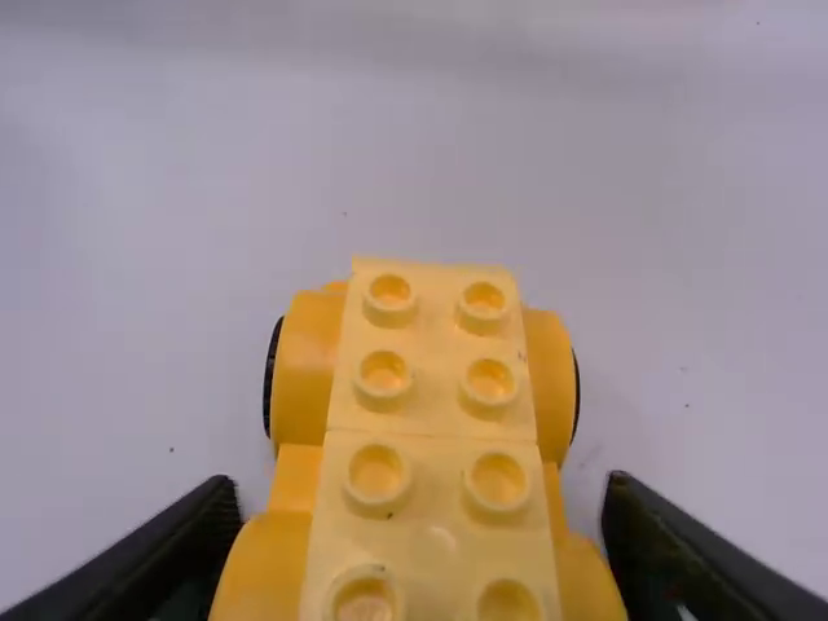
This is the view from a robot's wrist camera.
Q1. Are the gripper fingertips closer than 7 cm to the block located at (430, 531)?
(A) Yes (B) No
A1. A

